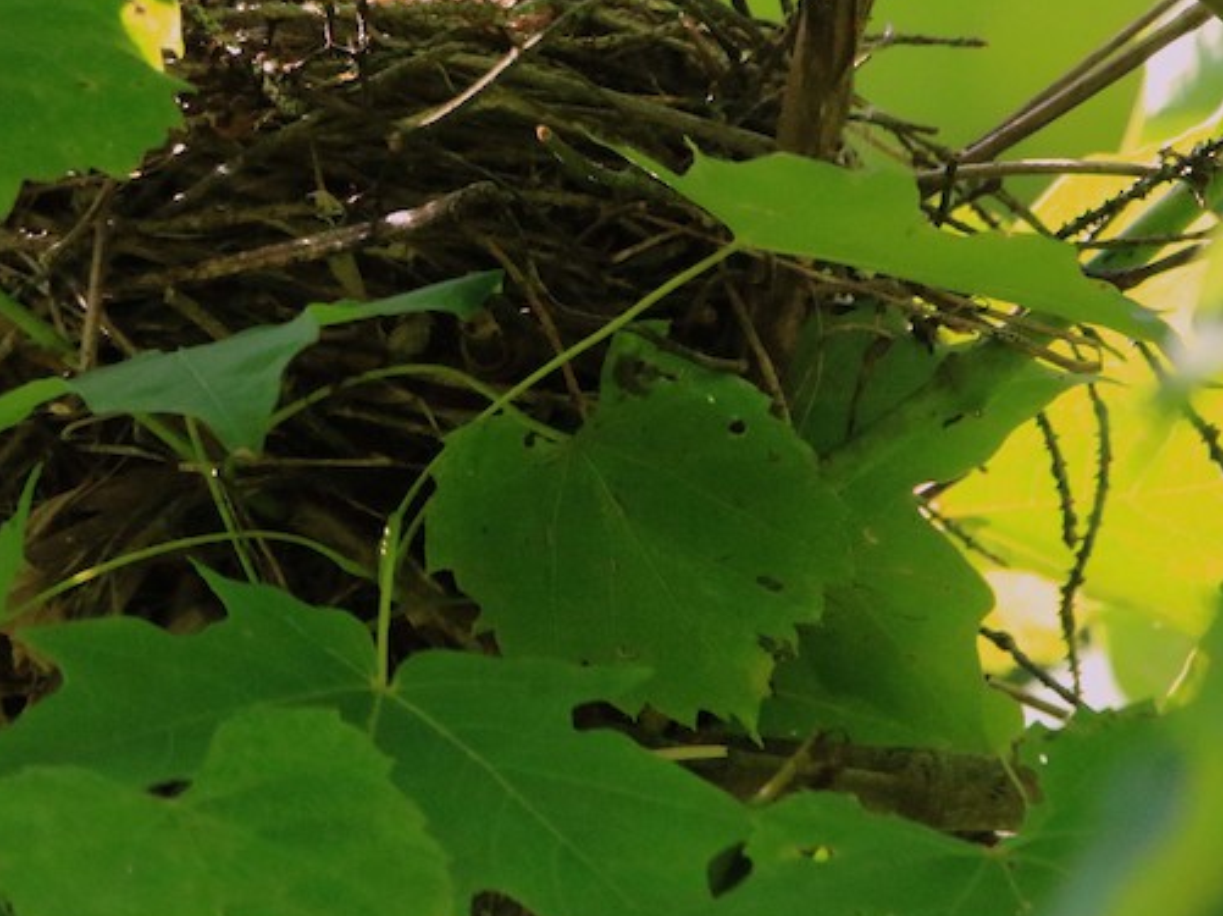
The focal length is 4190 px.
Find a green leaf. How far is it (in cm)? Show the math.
Location: (435, 738)
Edges: (30, 638), (716, 851)
Size in pixels = sqrt((716 - 30)^2 + (851 - 638)^2) = 718 px
True size: about 7.5 cm
Distance from the camera = focal length * true size / size in pixels = 4190 * 7.5 / 718 = 43.8 cm
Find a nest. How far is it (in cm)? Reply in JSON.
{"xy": [264, 233], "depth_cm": 56.8}
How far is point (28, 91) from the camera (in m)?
0.472
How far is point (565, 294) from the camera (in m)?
0.557
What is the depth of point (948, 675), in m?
0.532
